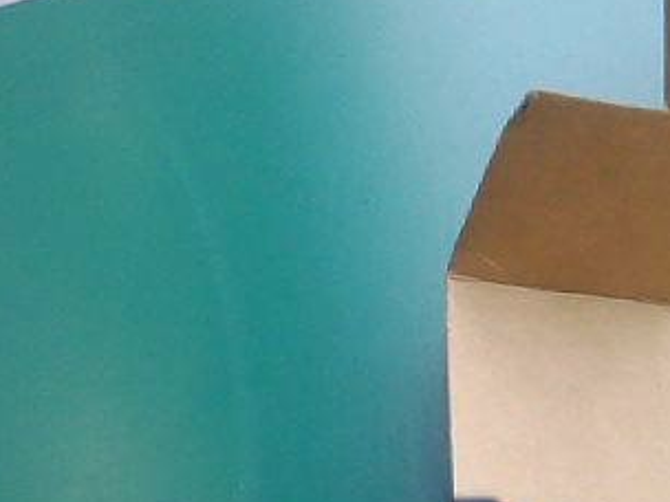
Query: Could you estimate how far the point at (65,1) is from the camera in centimeters?
Result: 66.8 cm
Query: Depth estimate for the point at (369,27), please. I need it in centimeters.
Result: 58.8 cm
Query: Estimate the distance that separates the point at (369,27) and the point at (382,370). I need it in centimeters.
Result: 21.6 cm
Query: Is distance camera to the point at (212,461) smaller than 60 cm? Write 1 for yes and 0 for no.
Result: 1
Query: How far off is the point at (199,38) from whoever took this picture in centimeters?
Result: 61.5 cm
Query: i need the depth for the point at (382,370)
I need it in centimeters.
Result: 45.1 cm
Query: Estimate how far from the lens the point at (660,346) is. I need it in centimeters.
Result: 43.0 cm
Query: Estimate depth: the point at (362,201). I need it in centimeters.
Result: 51.1 cm
